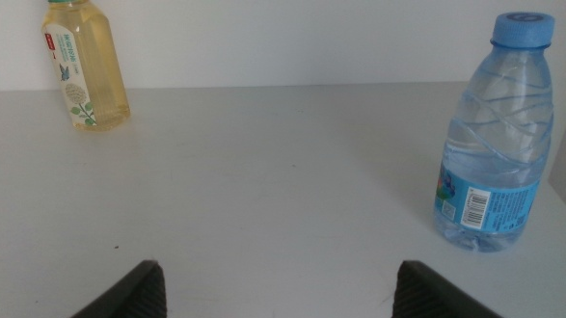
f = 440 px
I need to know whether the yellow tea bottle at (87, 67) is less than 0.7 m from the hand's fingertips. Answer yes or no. yes
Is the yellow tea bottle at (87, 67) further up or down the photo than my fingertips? up
